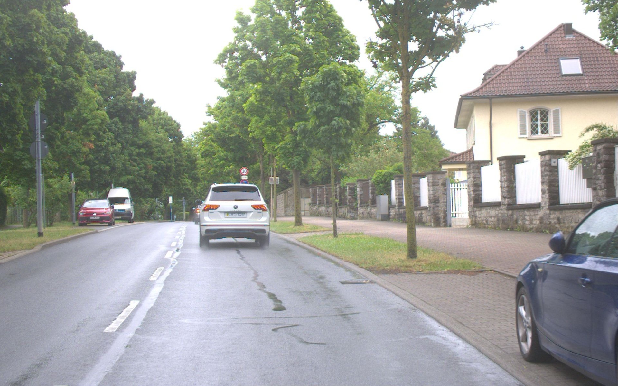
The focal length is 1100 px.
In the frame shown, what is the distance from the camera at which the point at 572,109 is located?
59074mm

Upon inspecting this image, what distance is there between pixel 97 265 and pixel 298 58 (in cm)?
1881

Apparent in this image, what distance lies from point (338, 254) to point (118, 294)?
964cm

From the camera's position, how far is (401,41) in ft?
66.3

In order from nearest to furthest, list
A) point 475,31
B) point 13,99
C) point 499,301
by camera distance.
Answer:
point 499,301
point 475,31
point 13,99

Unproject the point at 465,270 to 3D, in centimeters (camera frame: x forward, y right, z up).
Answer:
(1779, 256, -131)

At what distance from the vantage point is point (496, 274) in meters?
17.3

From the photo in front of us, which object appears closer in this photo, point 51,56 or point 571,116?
point 51,56

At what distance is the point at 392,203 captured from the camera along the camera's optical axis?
47.0m

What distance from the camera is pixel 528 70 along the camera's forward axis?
198 ft

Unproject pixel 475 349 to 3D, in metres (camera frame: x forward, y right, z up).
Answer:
(10.15, 1.56, -1.46)

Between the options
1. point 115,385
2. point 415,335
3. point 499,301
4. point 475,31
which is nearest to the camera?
point 115,385

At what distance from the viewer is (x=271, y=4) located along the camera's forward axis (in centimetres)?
3957

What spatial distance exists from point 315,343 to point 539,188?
18725 mm

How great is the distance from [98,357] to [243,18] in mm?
31144

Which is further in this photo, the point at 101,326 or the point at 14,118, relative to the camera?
the point at 14,118

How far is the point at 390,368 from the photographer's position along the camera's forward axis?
9173 millimetres

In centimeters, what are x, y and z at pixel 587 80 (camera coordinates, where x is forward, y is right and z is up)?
(5926, 1507, 580)

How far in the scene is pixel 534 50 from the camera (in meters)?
72.0

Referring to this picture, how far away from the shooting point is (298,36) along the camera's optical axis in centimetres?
4011

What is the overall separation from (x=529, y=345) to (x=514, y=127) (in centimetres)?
5147

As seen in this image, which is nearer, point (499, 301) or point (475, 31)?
point (499, 301)

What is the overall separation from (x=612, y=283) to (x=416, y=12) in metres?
13.8
